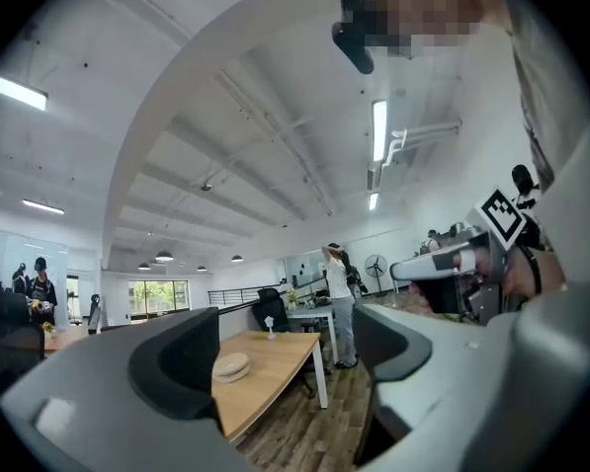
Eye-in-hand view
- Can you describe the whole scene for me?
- This is a wide, fisheye view of a bright indoor workspace with white walls, ceiling beams and a wood-look floor, framed below by grey gripper jaws with black pads. A wooden-topped table with white legs holds a round, pale object, and a person in a white top stands beyond it near another table. On the right is a device with a black-and-white square marker, and on the left there are dark-clothed figures in caps.
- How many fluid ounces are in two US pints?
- Two US pints make 32 US fluid ounces.
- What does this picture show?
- It shows a bright, open office-like room with tables and people, seen through a wide-angle camera on a gripper.
- Can you measure the spot at pixel <280, 177> to the point at <230, 365>?
- ~387 centimeters.
- quick q: the spot at pixel <173, 187> under 150 centimeters from the cam?
- No.
- How far does the spot at pixel <271, 365> lie from the point of view of this shot?
- ~69 centimeters.
